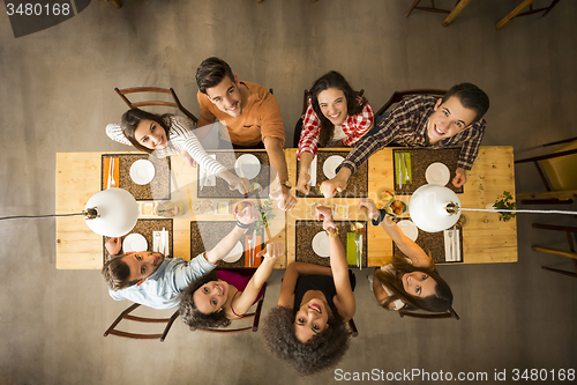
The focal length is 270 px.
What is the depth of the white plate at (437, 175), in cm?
210.4
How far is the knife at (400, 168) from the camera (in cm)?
211.1
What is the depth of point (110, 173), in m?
2.17
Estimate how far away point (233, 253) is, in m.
2.12
